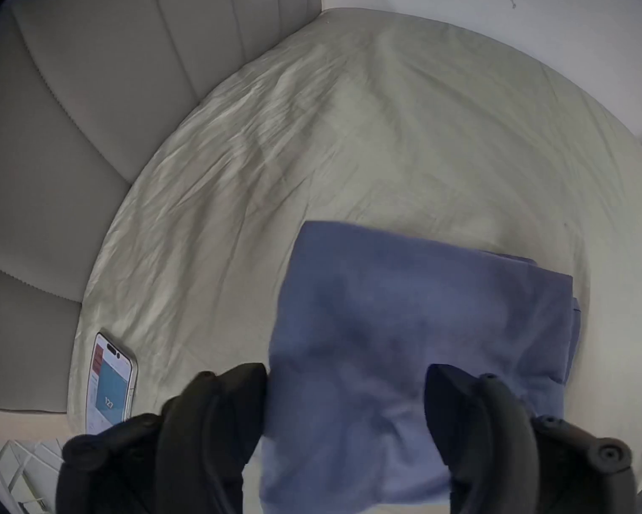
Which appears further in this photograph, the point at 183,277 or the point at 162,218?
the point at 162,218

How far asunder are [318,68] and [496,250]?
358 mm

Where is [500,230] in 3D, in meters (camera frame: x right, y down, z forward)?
(0.165, -0.025, 0.179)

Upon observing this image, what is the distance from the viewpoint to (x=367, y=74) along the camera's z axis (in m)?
0.282

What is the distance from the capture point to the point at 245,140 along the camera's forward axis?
0.247 metres

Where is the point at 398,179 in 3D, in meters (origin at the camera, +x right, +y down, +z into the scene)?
(0.070, -0.073, 0.207)

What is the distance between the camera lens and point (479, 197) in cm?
19.3

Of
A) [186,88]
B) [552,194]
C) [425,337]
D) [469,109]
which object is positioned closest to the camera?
[425,337]

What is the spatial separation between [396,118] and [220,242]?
0.755 ft

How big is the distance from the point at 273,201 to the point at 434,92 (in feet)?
0.891

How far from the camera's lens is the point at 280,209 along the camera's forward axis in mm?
207

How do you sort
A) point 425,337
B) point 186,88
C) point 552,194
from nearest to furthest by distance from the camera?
point 425,337 → point 552,194 → point 186,88

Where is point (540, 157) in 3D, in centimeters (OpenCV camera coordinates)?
(28.3, -13.6, 20.7)

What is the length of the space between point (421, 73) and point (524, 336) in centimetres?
38.2

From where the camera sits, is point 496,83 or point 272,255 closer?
point 272,255

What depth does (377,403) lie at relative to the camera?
14.6 centimetres

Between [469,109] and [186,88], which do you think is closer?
[469,109]

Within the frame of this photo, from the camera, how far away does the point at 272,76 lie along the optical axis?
30.6 centimetres

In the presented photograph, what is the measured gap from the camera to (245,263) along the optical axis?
0.628 ft

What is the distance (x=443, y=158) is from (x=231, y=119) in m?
0.262

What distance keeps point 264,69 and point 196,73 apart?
116 mm

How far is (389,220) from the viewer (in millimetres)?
193

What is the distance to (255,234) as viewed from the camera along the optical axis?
0.200m
